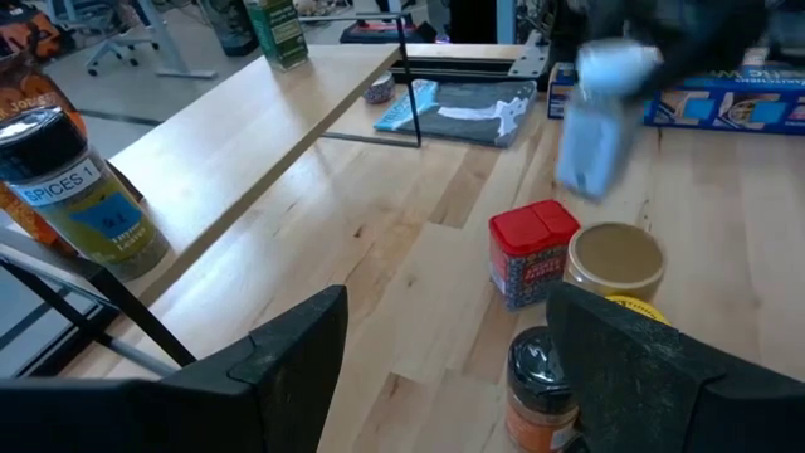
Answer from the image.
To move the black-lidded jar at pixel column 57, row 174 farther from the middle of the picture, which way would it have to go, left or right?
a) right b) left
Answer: b) left
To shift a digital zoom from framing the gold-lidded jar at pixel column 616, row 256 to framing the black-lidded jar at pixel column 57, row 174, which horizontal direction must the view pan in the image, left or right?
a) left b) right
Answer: a) left
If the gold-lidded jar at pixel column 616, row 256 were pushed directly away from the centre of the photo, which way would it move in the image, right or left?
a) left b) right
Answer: b) right
